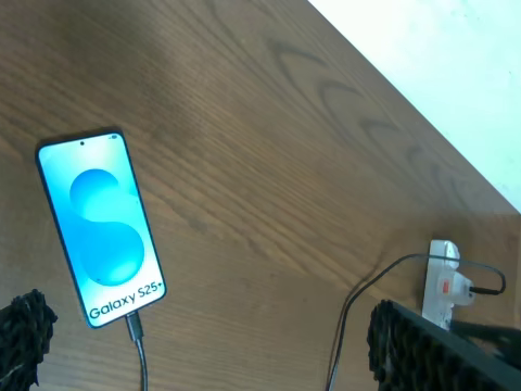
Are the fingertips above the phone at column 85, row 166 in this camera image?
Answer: No.
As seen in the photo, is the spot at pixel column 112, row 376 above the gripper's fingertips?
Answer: No.
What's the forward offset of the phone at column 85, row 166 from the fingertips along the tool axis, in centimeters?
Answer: 20.5 centimeters.
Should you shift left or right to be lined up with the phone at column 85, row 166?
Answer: Left.
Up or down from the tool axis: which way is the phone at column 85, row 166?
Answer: Down.
